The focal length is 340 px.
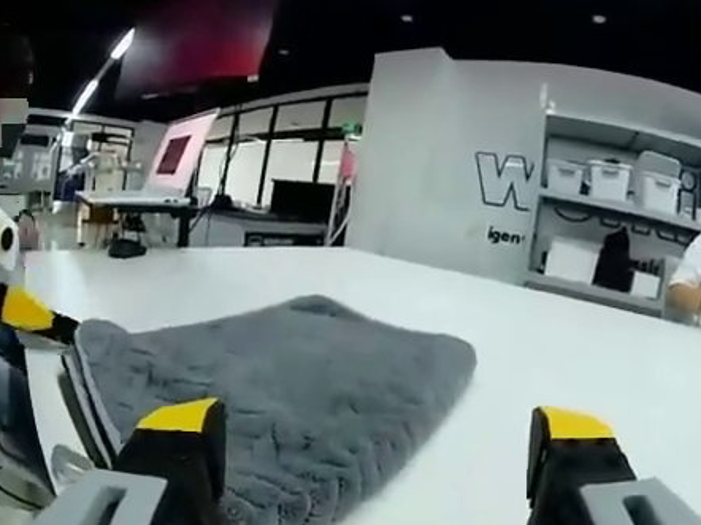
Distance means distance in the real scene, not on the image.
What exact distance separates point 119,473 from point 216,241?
8.862 feet

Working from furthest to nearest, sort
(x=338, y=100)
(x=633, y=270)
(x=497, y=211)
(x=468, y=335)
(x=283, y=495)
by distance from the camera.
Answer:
(x=338, y=100) → (x=497, y=211) → (x=633, y=270) → (x=468, y=335) → (x=283, y=495)

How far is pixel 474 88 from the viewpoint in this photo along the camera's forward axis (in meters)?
2.63

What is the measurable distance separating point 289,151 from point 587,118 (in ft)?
12.07

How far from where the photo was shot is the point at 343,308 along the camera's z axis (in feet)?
1.40

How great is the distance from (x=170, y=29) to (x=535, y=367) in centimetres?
118.3

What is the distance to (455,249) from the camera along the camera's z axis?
2735 millimetres

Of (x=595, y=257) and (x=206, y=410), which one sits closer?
(x=206, y=410)

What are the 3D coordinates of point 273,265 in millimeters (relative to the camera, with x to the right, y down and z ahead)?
(-186, 8, 799)

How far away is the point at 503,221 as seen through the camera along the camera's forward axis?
8.511 ft

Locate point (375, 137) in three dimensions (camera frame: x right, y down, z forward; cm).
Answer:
(22.4, -117.3, 298.0)

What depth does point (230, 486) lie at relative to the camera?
0.373 ft

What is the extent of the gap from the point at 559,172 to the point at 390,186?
1467 millimetres

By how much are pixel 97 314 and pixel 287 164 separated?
4.35 metres

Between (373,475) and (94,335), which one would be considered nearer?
(373,475)

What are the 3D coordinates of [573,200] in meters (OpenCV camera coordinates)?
(1.439, -0.398, 1.799)

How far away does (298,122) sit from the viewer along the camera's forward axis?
4.29 meters

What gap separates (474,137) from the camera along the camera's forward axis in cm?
267.5

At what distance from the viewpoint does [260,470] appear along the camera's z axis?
0.14 m

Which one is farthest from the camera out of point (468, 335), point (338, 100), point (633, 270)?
point (338, 100)

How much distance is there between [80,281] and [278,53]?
3.67m

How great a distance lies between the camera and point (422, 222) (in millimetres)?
2836

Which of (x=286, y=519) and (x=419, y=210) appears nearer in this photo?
(x=286, y=519)
